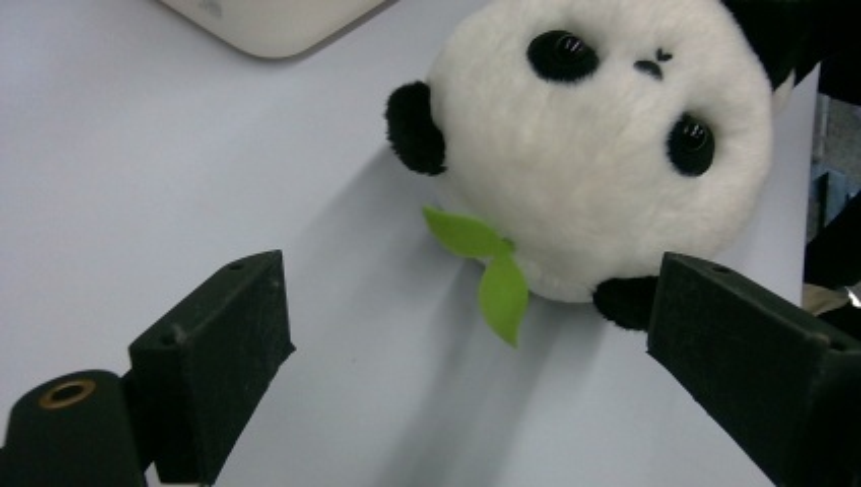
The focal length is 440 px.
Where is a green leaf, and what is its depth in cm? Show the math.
Position in the image: (504, 291)
Edges: (503, 256), (503, 339)
Size in pixels = 339 - 256 = 83 px
Physical size ~ 3.0 cm
Depth = focal length * physical size / size in pixels = 440 * 3.0 / 83 = 15.9 cm
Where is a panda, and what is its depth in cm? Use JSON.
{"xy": [581, 124], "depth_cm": 13.7}
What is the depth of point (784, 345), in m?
0.067
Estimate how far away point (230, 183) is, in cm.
22.3
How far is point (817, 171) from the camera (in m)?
1.296
